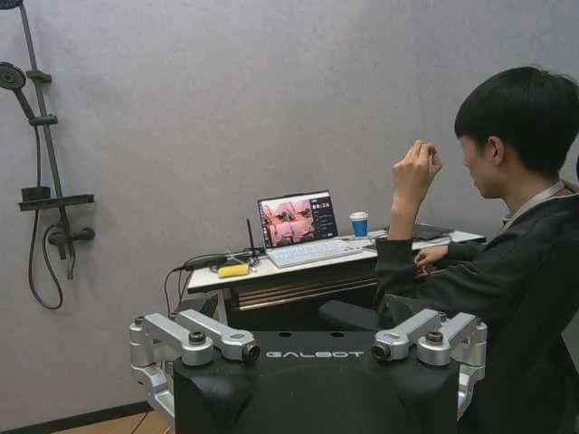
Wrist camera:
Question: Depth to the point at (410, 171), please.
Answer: 27.8 in

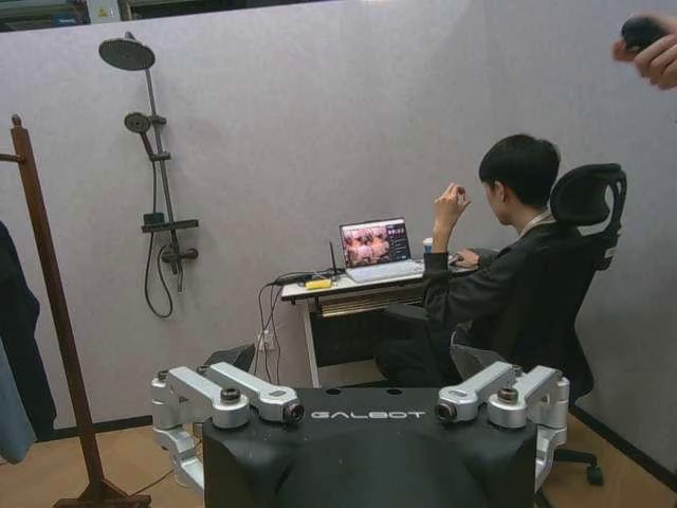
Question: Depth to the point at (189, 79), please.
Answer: 85.3 in

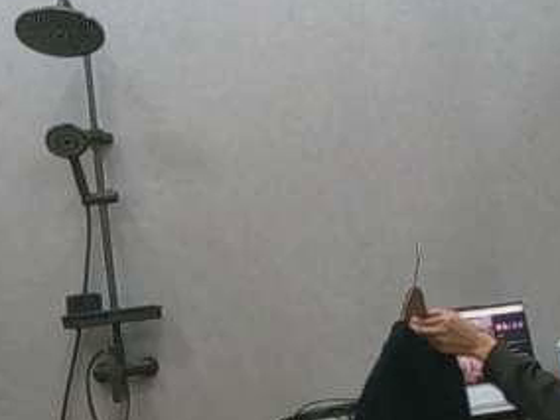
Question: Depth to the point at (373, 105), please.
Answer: 97.4 in

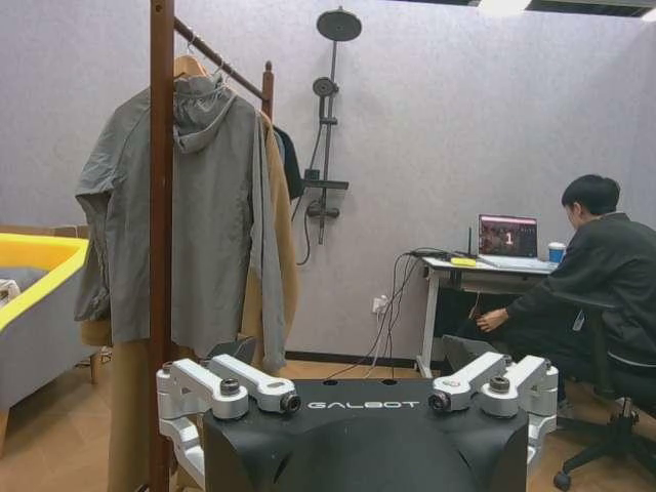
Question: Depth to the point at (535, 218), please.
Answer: 90.3 in

